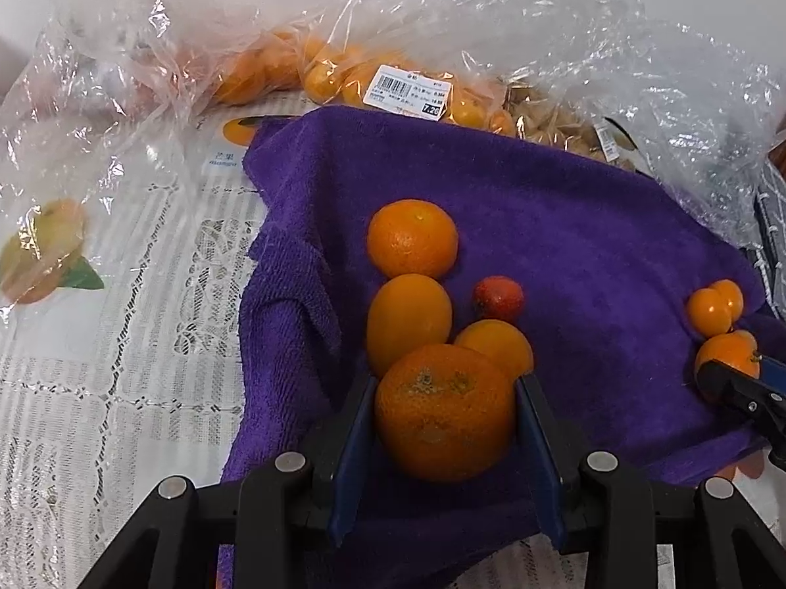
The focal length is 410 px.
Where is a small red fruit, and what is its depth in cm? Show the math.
Position in the image: (496, 296)
Edges: (473, 293), (523, 302)
Size in the image = √((523 − 473)² + (302 − 293)²) = 51 px
Real size ≈ 2.3 cm
Distance from the camera = focal length × real size ÷ size in the image = 410 × 2.3 ÷ 51 = 18.5 cm
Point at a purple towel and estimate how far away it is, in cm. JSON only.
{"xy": [606, 260], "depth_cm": 25.2}
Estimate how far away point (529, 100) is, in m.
0.312
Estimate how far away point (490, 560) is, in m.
0.121
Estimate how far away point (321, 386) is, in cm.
11.9
